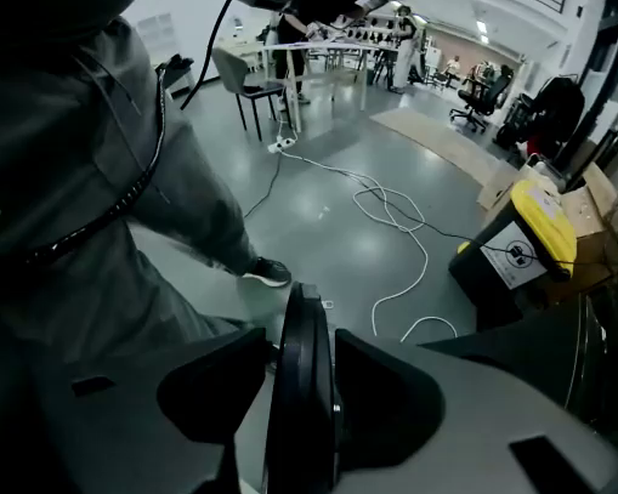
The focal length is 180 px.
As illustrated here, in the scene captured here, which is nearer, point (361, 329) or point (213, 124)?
point (361, 329)

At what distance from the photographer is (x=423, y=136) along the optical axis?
1.660 meters

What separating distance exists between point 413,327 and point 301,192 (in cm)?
98.7

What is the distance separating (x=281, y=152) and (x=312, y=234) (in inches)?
33.74

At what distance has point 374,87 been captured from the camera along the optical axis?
2650 mm

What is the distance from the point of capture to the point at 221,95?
2.476 meters

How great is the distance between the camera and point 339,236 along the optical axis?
996 millimetres

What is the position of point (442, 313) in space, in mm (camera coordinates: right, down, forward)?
(665, 331, 781)

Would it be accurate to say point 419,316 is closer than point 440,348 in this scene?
No

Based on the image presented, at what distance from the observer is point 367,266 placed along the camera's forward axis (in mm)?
906

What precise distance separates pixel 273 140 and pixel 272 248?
1.137m

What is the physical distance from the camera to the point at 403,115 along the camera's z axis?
76.64 inches

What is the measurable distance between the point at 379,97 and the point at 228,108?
7.403 feet

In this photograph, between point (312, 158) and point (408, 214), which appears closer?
point (408, 214)

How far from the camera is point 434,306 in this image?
80.0 cm

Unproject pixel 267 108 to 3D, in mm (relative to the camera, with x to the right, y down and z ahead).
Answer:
(-505, -1741, 1959)

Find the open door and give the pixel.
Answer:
(294, 472)

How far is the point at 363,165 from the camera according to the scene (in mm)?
1322
